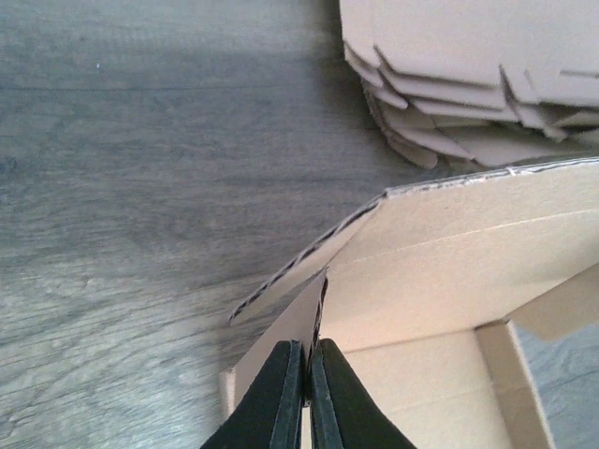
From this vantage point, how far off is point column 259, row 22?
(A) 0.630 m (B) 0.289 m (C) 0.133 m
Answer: (B) 0.289 m
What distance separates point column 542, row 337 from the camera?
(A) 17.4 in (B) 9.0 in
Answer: (B) 9.0 in
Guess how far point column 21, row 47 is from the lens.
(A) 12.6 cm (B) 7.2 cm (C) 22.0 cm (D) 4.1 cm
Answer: (C) 22.0 cm
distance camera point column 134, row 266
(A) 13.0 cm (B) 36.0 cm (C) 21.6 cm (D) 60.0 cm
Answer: (C) 21.6 cm
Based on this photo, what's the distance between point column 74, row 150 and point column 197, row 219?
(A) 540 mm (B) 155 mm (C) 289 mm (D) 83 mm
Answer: (D) 83 mm
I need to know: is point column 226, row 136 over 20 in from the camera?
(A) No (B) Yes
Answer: (A) No
